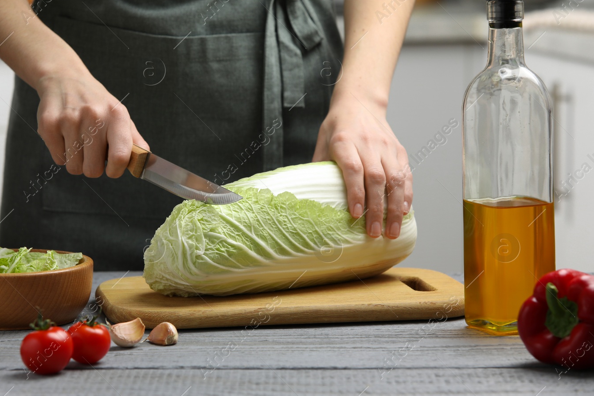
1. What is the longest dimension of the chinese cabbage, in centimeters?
25.4 centimeters
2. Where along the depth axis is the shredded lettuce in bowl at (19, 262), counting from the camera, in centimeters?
95.9 centimeters
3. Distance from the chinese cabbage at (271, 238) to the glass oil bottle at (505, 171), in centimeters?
22.9 centimeters
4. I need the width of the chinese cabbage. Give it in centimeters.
10.9 centimeters
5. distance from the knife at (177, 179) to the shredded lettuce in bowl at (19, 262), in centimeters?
16.4 centimeters
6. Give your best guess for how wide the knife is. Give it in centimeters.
2.4 centimeters
